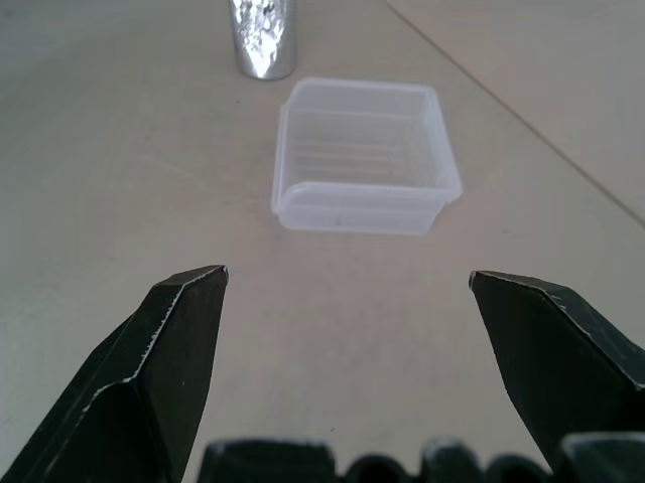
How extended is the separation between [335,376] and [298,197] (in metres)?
0.11

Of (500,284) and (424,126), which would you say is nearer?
(500,284)

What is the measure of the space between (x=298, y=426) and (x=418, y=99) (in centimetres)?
23.7

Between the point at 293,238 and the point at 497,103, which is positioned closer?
the point at 293,238

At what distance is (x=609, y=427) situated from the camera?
6.1 cm

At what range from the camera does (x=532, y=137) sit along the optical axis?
1.138ft

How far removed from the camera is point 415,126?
1.012 ft

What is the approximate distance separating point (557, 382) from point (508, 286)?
2.2cm

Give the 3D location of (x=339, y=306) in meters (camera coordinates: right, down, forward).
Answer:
(0.013, 0.039, 0.238)

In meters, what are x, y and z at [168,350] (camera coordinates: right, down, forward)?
(-0.025, 0.019, 0.067)

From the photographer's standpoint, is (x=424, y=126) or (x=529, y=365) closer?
(x=529, y=365)

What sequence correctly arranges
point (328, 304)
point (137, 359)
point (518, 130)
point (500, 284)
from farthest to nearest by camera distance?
point (518, 130) → point (328, 304) → point (500, 284) → point (137, 359)

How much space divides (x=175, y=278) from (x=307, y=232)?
0.616ft

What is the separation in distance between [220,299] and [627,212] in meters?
0.33

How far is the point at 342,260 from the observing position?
0.26 meters

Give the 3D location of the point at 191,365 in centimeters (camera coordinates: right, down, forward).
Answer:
(-2.4, 2.4, 7.7)

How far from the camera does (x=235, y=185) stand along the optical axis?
29.6cm

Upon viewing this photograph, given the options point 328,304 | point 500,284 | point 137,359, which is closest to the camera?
point 137,359

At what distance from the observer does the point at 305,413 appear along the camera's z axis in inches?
7.87

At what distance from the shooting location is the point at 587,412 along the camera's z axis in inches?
2.54

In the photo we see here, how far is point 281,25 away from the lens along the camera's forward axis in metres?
0.33

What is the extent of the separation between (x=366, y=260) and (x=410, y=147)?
0.11 meters

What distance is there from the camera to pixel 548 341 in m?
0.07
